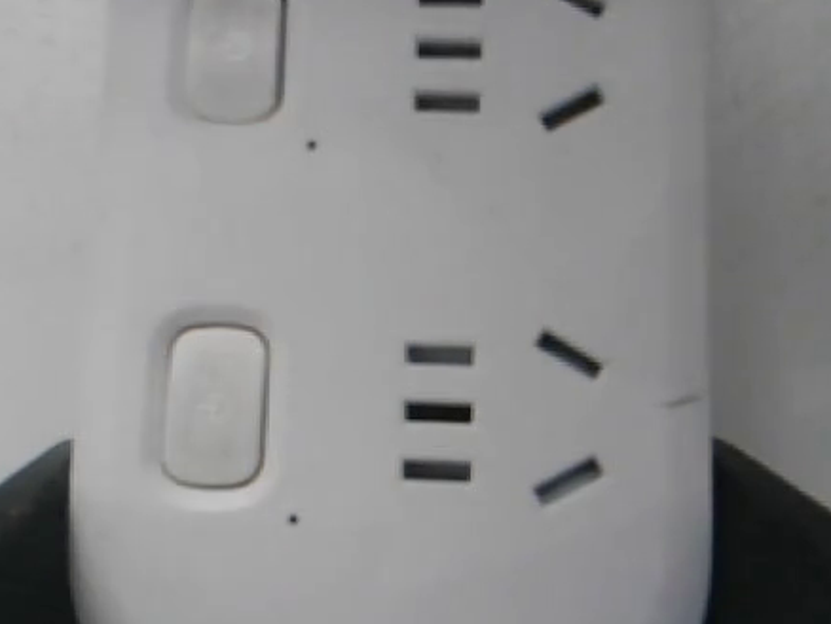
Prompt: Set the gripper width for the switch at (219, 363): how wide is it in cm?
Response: 1 centimetre

